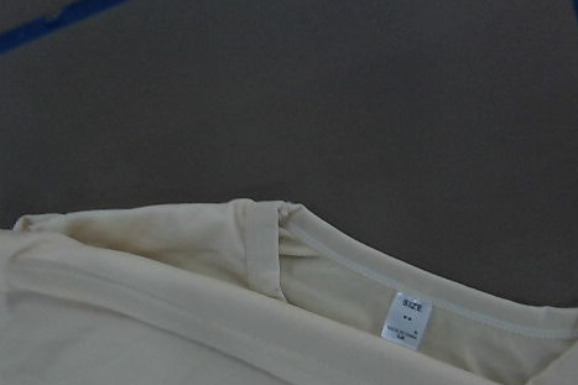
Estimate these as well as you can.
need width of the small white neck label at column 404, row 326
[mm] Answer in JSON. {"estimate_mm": 21}
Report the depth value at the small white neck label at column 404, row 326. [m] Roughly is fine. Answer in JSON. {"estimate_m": 0.31}
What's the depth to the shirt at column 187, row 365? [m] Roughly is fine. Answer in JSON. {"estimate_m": 0.33}
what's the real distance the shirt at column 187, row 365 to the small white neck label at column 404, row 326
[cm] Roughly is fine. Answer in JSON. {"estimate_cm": 13}
